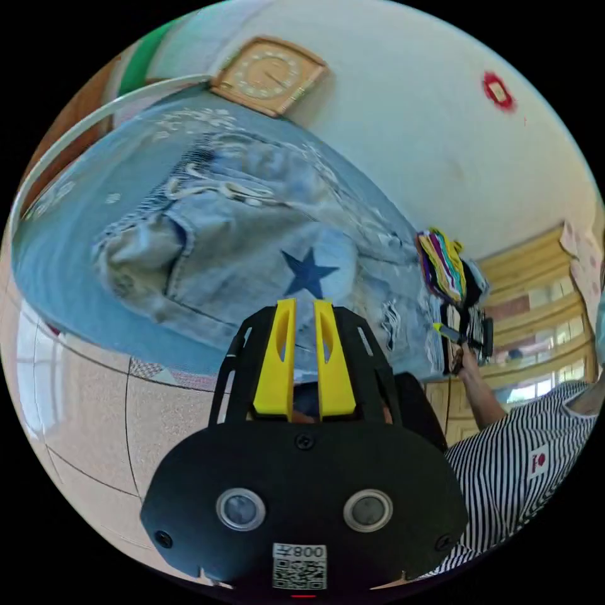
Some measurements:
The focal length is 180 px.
Measured from the camera, the spot at pixel [249, 210] is 11.9 inches away.
Measured from the camera, the spot at pixel [183, 230] is 8.9 inches away.
Measured from the camera, the spot at pixel [167, 266] is 8.7 inches away.
Measured from the camera, the spot at pixel [188, 303] is 9.7 inches away.
